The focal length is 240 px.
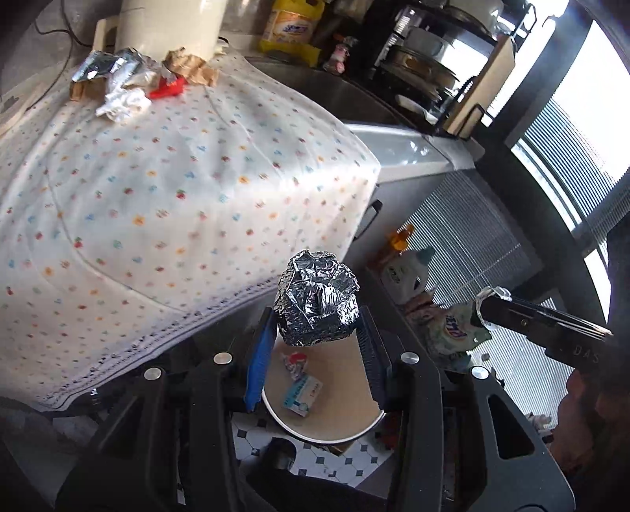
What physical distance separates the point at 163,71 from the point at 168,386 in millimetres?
358

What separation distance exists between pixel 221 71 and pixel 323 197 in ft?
1.021

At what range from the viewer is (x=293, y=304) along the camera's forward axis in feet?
0.358

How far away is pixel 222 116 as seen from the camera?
0.763 ft

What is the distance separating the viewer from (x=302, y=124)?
0.264 metres

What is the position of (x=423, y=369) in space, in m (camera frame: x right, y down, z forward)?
(0.035, 0.038, 0.065)

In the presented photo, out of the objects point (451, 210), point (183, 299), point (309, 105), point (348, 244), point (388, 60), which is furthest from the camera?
point (451, 210)

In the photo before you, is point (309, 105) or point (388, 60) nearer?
point (309, 105)

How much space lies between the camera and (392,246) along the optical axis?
853 mm

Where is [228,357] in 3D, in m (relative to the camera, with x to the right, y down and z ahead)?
(-0.030, 0.036, 0.075)

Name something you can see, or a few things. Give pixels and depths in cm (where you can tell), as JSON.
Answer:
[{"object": "foil ball", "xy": [317, 301], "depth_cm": 10.9}, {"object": "bin", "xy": [315, 427], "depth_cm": 38.4}, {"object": "window", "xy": [583, 130]}]

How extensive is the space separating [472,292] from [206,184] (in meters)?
0.899

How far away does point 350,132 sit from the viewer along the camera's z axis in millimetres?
292

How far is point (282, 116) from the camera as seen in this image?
0.848 ft

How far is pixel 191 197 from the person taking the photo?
0.528ft

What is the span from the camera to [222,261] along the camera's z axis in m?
0.229

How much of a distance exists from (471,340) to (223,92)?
956 millimetres

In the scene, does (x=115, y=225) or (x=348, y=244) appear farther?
(x=348, y=244)
